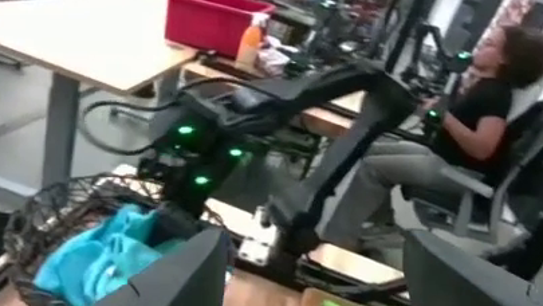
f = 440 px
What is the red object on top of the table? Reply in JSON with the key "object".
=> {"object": "bin"}
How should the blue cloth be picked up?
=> Pinch a loose fold and lift gently.
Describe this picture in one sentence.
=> A black robot arm with green lights stands near a dark basket holding blue cloth, with tables, a red bin and a person sitting in a chair behind it.
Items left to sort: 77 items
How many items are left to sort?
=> 77 items
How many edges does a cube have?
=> 12 edges
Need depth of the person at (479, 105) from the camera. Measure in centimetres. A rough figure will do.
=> 204
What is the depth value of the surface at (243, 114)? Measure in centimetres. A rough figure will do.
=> 57
